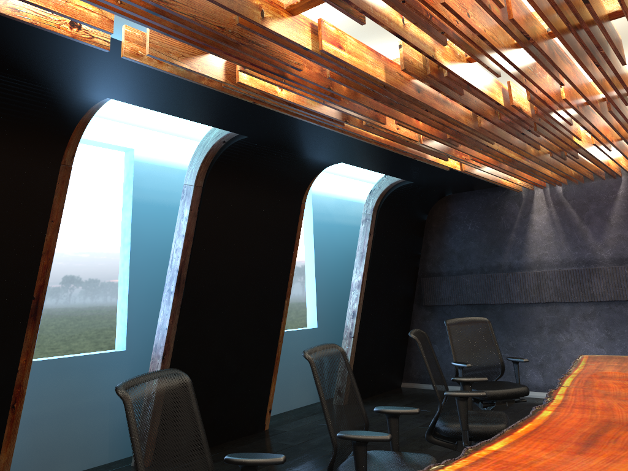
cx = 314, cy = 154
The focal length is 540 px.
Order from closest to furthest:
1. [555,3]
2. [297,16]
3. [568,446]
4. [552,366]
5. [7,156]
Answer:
[568,446], [555,3], [297,16], [7,156], [552,366]

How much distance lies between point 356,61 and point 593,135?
10.1 feet

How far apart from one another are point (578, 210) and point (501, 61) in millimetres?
5147

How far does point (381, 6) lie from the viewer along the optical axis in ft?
9.43

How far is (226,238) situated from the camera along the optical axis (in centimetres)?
573

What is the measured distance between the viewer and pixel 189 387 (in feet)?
8.52

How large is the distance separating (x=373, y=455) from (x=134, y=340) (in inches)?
137

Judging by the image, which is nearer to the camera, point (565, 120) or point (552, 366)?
point (565, 120)

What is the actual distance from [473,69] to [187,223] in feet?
10.2

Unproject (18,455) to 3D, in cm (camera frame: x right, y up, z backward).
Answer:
(-262, -266, -476)

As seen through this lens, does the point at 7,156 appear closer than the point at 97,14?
No

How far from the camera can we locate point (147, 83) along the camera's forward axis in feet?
12.5

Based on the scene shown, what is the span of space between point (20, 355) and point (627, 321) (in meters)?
7.08

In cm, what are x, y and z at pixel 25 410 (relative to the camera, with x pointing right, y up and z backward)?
(-261, -232, -487)

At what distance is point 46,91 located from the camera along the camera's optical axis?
3.85 metres

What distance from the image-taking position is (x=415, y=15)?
2855mm

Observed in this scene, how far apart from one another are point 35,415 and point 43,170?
241cm

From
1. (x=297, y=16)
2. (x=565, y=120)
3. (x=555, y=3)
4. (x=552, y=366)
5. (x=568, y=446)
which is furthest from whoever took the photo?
(x=552, y=366)

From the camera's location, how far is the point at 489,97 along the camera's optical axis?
402cm

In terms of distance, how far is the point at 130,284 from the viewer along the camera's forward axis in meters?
5.93

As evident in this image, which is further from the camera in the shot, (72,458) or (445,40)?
(72,458)

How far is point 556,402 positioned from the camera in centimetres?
338

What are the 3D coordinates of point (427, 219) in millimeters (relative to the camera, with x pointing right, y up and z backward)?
(1933, -1105, -9139)
